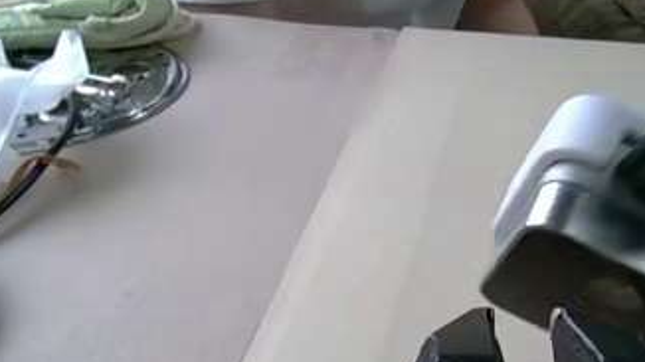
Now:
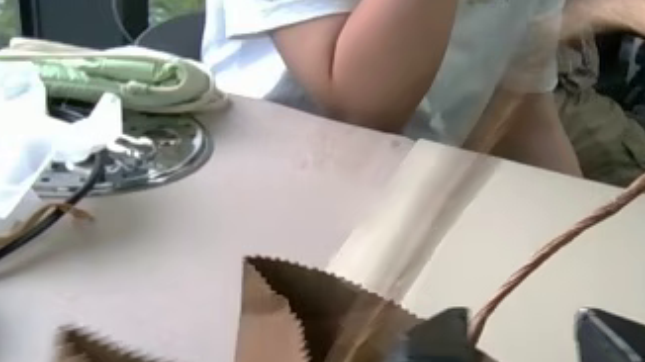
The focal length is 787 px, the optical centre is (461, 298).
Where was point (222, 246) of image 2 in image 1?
[219, 174]
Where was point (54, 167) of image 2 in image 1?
[27, 120]
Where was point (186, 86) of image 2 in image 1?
[148, 12]
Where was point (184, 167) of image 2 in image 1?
[163, 98]
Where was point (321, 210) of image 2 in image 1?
[314, 119]
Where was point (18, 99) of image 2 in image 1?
out of view
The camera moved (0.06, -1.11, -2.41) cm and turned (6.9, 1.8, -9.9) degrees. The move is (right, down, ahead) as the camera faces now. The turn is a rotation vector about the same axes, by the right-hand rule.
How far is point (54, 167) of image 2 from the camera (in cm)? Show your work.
Same point in image 1: (27, 120)
Lens distortion: too large to triangulate
Estimated depth ≈ 46.5 cm
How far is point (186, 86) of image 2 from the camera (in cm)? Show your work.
Same point in image 1: (148, 12)
Lens distortion: small
Corrected for the turn = (148, 12) rotated by (-6.9, -1.8, 9.9) degrees = (177, 63)
Disparity in y = 63 - 86 = -23 px
Pixels from centre = 63 - 298 = -235 px
Depth = (focal length · move down - pixels from centre · move ahead) / disparity = (787 · (-1.11) - (-235) · (-2.41)) / (-23) = (-873.57 - 566.35) / (-23) = -1439.92 / (-23) = 62.6 cm
